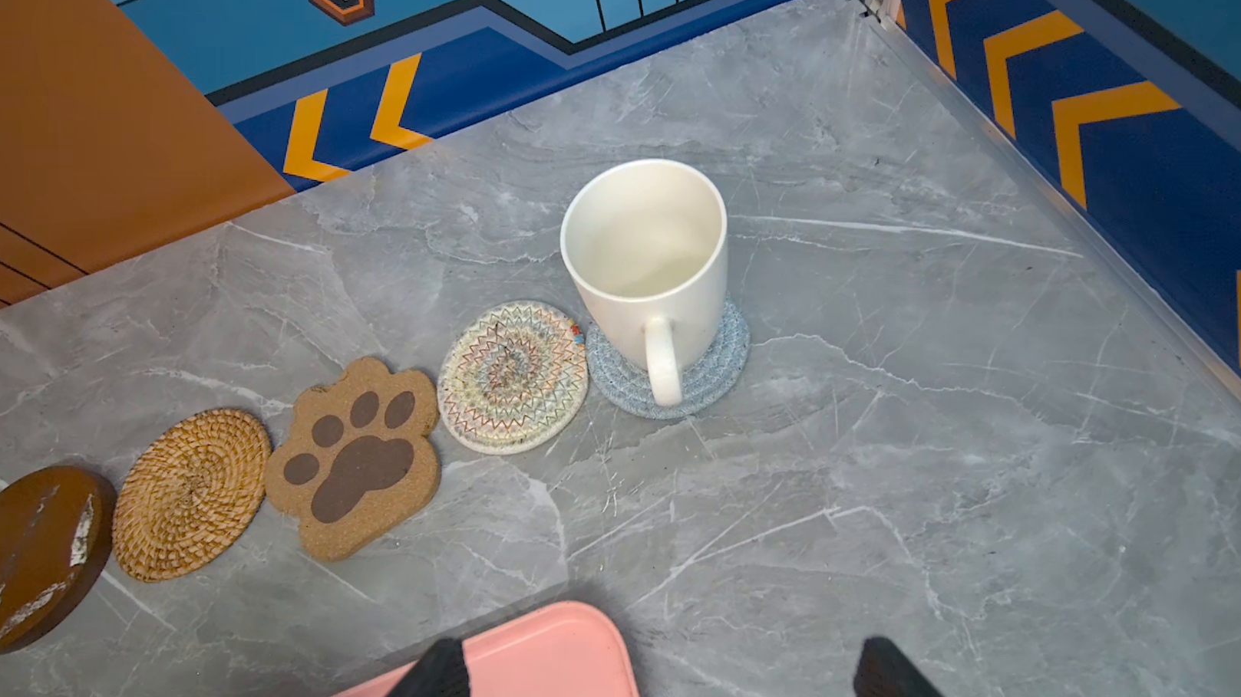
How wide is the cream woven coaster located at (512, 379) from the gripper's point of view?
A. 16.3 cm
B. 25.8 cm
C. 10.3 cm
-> C
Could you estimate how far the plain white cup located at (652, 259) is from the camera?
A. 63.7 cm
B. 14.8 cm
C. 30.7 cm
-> C
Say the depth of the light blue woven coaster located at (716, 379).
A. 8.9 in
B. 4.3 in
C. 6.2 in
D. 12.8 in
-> D
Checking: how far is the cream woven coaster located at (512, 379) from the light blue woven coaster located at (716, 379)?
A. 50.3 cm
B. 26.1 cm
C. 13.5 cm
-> C
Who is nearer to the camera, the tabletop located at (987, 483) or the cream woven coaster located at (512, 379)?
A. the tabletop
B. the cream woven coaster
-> A
